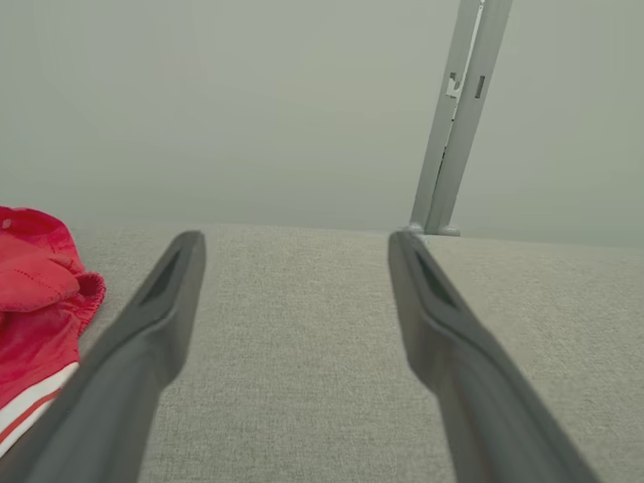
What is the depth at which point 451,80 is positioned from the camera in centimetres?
71.7

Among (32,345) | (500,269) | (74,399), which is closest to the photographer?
(74,399)

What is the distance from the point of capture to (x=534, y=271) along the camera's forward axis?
0.47m

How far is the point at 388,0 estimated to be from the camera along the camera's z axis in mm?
646

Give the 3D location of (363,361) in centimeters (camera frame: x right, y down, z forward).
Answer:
(2.6, 7.9, 31.4)

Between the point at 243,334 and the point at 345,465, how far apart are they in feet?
0.37

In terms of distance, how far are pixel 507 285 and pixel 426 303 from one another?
1.217ft

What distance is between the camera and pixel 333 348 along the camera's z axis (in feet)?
1.05

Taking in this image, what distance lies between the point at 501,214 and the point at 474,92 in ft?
0.75

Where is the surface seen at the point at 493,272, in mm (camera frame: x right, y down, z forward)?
(159, 28, 449)

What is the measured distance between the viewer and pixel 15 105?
0.64m

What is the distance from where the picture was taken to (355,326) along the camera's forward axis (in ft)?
1.13

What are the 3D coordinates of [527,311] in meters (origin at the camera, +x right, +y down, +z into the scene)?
(0.165, 0.056, 0.393)

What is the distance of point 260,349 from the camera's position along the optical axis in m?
0.31

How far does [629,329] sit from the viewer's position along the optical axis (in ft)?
1.28

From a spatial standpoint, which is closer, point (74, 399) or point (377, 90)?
point (74, 399)

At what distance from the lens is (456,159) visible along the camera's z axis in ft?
2.56

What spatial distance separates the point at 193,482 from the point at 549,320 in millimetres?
296

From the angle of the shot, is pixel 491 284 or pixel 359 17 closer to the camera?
pixel 491 284

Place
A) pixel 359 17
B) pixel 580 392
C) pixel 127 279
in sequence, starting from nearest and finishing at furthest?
pixel 580 392, pixel 127 279, pixel 359 17

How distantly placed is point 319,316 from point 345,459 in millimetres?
116

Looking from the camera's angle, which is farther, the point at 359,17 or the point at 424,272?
the point at 359,17

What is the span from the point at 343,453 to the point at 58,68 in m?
0.65
